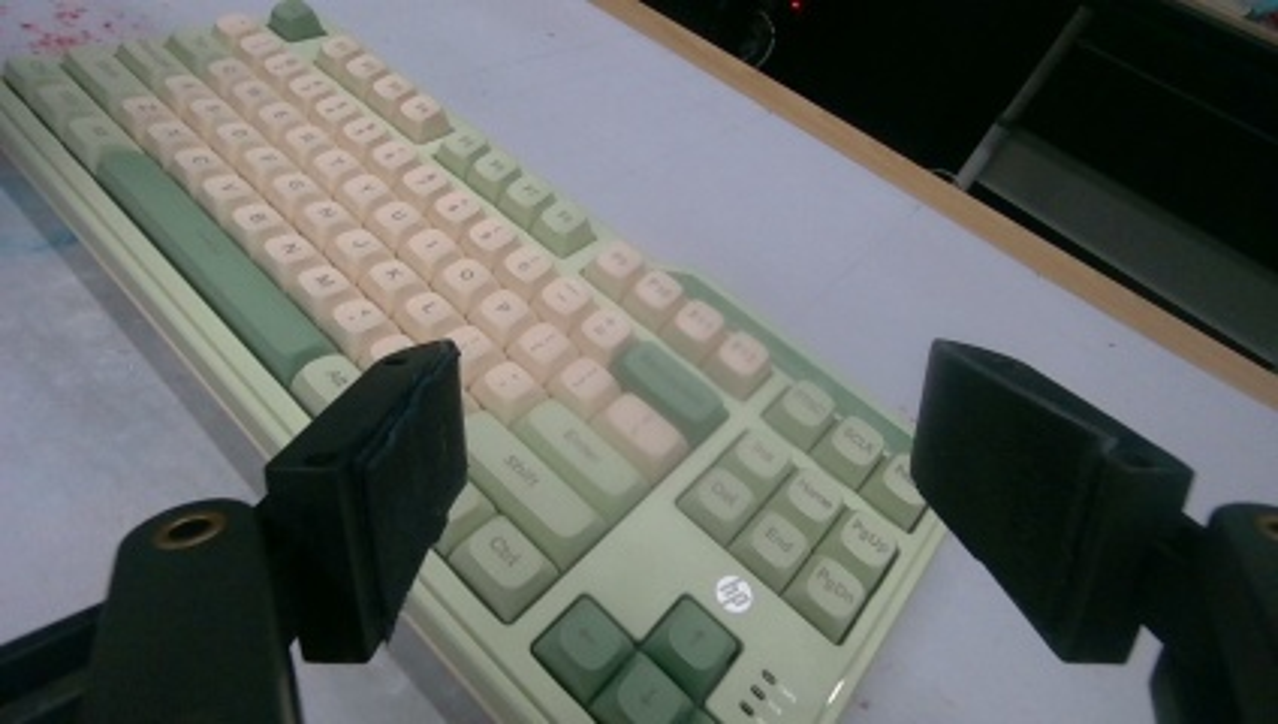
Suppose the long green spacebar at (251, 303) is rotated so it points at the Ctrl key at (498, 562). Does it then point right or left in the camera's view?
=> Right
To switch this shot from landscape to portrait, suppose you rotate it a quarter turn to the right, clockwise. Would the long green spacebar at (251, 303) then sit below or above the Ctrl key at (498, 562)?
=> Above
